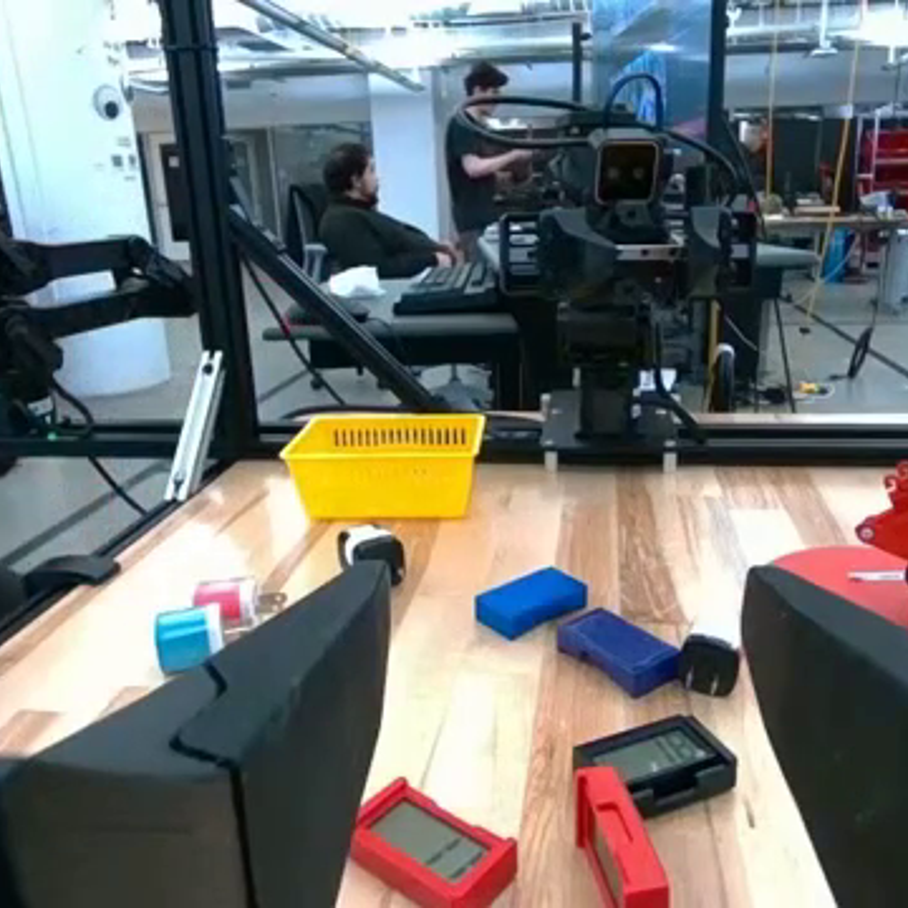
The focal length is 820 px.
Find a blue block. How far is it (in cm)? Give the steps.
Location: (523, 604)
Edge pixels: (484, 622), (574, 580)
Size in the image = sqrt((574 - 484)^2 + (622 - 580)^2) = 99 px
Real size ≈ 6.2 cm
Distance from the camera = focal length * real size / size in the image = 820 * 6.2 / 99 = 51.4 cm
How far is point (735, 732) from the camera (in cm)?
38.7
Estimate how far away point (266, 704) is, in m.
0.067
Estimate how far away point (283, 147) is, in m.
4.256
